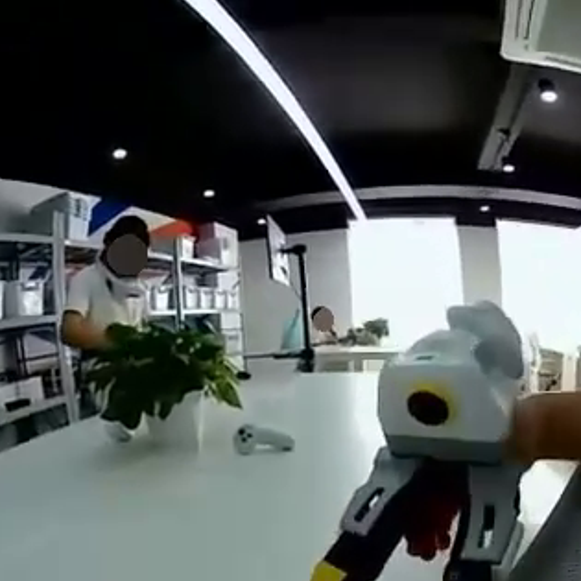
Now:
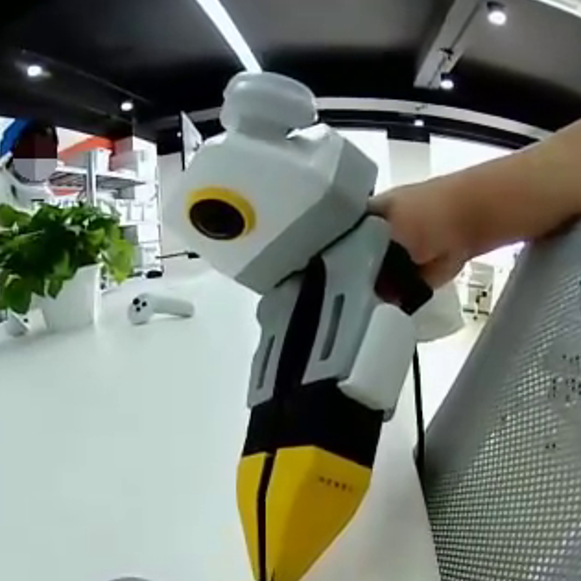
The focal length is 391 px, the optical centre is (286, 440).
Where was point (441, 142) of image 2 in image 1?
[507, 226]
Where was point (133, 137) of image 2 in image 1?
[215, 223]
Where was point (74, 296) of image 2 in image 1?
[181, 416]
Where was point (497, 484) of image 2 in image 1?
out of view
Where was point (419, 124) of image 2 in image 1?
[485, 209]
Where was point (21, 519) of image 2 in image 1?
out of view
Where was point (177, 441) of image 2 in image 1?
out of view
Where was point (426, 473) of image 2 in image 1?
out of view
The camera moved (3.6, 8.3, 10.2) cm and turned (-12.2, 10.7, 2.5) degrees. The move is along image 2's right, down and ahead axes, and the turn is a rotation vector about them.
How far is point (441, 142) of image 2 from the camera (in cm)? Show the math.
In image 1: (507, 226)
Lens distortion: too large to triangulate
Depth ≈ 415.5 cm
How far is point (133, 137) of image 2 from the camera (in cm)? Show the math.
In image 1: (215, 223)
Lens distortion: too large to triangulate
Depth ≈ 346.3 cm
